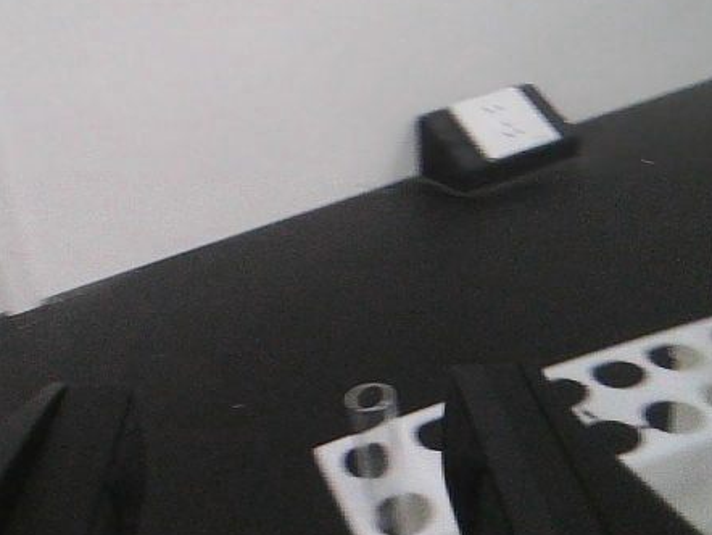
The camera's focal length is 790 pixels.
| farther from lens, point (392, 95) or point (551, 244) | Point (392, 95). |
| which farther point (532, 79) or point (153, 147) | Point (532, 79). |
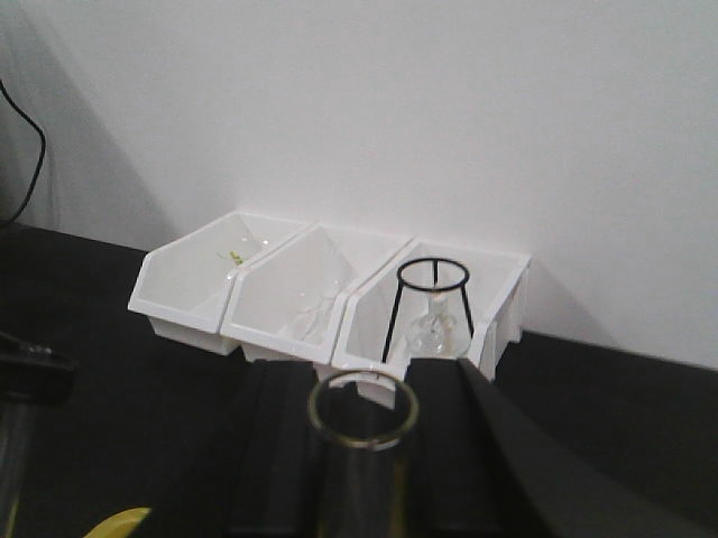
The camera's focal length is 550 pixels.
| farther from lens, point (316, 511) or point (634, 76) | Point (634, 76). |
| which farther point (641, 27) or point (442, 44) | Point (442, 44). |
